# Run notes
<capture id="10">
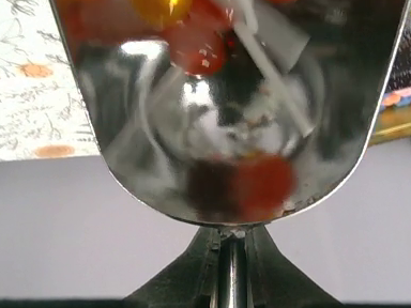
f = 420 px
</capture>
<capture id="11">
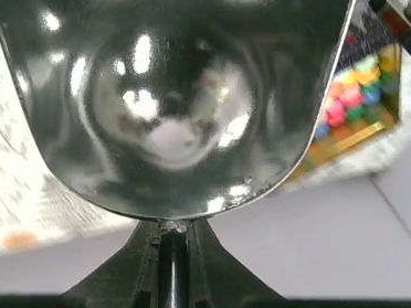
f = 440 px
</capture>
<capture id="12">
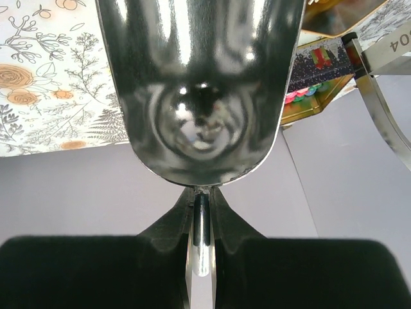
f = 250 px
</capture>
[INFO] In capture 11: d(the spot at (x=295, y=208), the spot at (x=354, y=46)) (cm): 41
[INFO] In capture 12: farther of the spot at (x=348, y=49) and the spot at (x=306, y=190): spot at (x=306, y=190)
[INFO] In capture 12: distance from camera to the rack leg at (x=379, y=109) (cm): 31
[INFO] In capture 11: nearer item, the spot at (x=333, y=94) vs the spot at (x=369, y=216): spot at (x=333, y=94)
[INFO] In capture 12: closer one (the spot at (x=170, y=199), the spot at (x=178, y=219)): spot at (x=178, y=219)
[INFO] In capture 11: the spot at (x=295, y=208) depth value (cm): 72
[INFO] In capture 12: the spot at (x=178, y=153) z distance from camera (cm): 11
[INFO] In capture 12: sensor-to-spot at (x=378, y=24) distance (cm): 32
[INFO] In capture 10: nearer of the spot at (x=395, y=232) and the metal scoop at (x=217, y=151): metal scoop at (x=217, y=151)
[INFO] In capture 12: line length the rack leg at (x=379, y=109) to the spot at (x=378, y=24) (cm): 11
